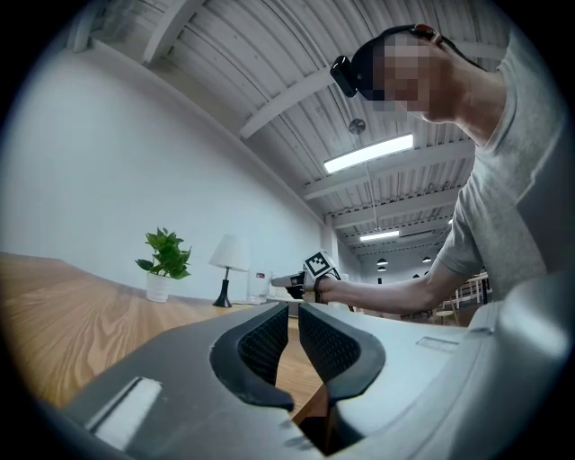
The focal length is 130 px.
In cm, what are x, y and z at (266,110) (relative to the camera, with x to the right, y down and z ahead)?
(-27.0, -145.2, 130.8)

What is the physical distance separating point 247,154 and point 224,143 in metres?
0.381

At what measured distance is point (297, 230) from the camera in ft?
8.046

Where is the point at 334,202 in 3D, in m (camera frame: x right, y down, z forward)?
(1.081, -0.651, 3.067)

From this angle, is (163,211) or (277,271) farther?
(277,271)

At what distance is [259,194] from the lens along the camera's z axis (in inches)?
73.26

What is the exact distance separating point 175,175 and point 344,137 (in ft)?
7.401

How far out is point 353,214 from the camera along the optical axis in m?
3.232

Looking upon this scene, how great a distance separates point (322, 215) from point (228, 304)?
3069mm

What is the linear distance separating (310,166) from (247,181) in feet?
4.088

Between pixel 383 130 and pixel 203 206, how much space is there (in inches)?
102.64

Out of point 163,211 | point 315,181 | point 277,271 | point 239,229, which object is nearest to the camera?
point 163,211

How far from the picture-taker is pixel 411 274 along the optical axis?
3.134 m

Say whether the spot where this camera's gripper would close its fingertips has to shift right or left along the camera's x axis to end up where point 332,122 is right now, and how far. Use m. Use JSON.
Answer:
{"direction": "right", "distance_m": 0.621}

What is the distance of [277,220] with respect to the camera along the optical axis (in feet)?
6.759

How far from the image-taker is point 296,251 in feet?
7.554

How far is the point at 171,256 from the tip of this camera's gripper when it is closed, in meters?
0.567

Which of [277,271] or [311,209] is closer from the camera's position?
[277,271]

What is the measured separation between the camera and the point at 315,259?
37.0cm

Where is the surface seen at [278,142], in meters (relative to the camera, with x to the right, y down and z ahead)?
(-0.171, -1.407, 1.943)

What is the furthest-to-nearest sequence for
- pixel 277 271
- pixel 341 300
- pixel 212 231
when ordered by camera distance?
pixel 277 271
pixel 212 231
pixel 341 300

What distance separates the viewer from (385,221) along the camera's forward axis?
333.2 centimetres

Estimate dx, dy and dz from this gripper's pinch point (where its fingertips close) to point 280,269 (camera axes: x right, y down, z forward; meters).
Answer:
(-0.125, 0.517, 1.825)

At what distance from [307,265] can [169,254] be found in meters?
0.523

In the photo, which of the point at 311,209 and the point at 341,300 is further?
the point at 311,209

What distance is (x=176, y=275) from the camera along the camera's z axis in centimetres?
46.3

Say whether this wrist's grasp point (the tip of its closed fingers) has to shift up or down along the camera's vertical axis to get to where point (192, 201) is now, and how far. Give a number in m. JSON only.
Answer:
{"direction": "up", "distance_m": 0.328}
